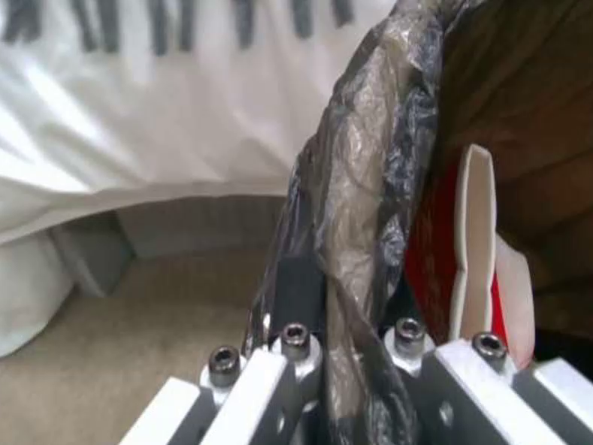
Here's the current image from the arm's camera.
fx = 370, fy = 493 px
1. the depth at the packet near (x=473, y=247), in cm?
18.2cm
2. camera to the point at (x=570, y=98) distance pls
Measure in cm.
18.2cm
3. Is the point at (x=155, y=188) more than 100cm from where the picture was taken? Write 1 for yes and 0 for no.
0
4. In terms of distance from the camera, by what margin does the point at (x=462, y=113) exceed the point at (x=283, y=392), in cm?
9.9cm
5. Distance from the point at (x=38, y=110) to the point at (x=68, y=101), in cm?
4.0cm
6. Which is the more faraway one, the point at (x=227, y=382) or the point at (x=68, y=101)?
the point at (x=68, y=101)
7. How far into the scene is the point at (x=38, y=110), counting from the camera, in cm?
42.8cm
